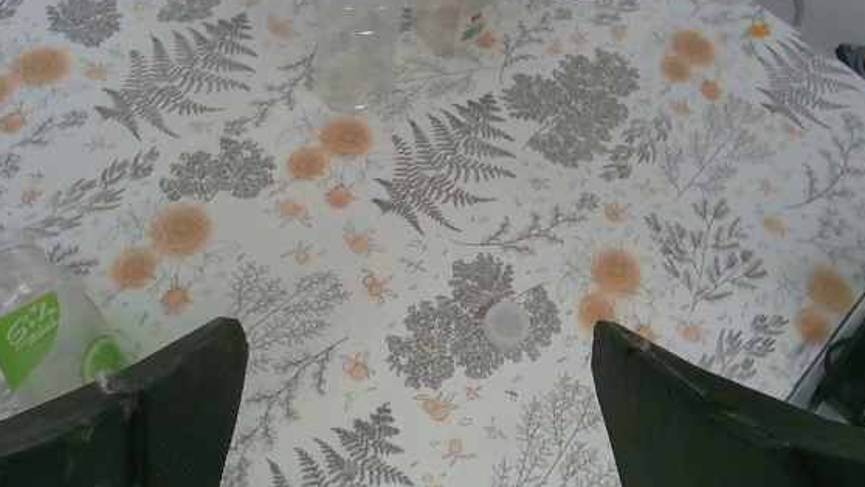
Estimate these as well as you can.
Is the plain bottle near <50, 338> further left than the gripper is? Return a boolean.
true

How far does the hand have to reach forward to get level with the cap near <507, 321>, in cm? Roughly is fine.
It's 15 cm.

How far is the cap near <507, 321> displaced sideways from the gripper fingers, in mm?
Best guess: 63 mm to the right.

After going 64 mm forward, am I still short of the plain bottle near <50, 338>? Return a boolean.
true

